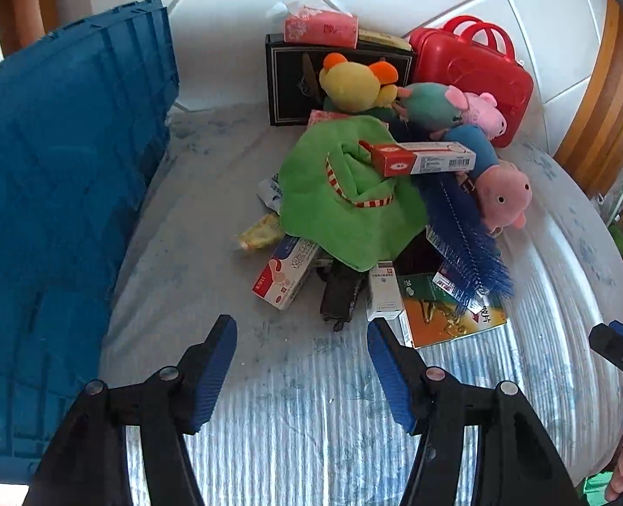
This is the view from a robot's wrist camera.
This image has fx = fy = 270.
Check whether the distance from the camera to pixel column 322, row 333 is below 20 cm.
No.
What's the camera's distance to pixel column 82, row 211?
About 16 cm.
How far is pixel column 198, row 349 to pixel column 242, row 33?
About 60 cm.
